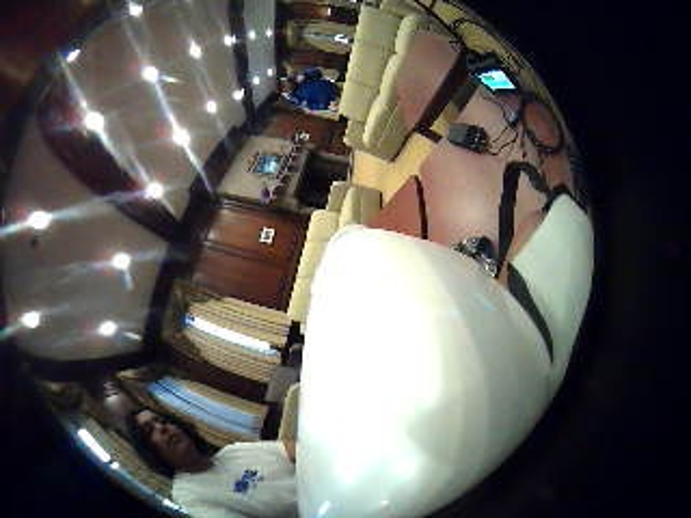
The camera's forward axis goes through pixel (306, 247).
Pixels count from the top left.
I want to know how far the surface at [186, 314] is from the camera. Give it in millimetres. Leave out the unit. 3276
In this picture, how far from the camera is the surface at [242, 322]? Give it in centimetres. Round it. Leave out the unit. 327
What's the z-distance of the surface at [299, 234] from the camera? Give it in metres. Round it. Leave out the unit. 4.02
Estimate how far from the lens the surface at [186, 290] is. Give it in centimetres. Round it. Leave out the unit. 348
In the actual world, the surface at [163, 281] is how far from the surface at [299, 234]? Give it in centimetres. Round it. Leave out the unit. 381
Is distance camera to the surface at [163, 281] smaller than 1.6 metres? no
